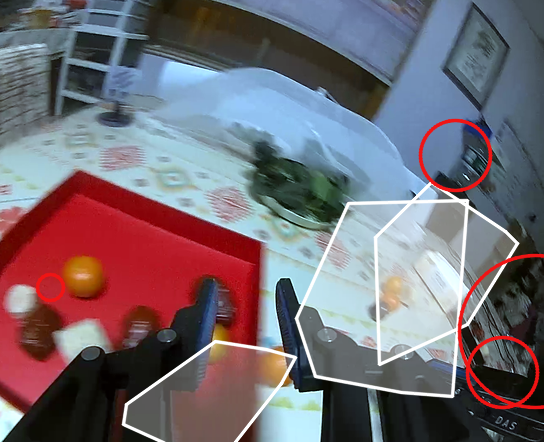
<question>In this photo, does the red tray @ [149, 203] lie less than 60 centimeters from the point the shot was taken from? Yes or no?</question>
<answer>Yes</answer>
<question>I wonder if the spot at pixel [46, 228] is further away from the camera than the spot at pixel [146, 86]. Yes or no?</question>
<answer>No</answer>
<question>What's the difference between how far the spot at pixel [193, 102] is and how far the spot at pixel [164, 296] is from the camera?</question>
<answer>Close to 26 centimeters.</answer>
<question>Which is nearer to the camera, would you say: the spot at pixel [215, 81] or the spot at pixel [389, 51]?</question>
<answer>Closer: the spot at pixel [215, 81]</answer>
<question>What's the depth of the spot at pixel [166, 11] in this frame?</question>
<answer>The depth is 111 centimeters.</answer>
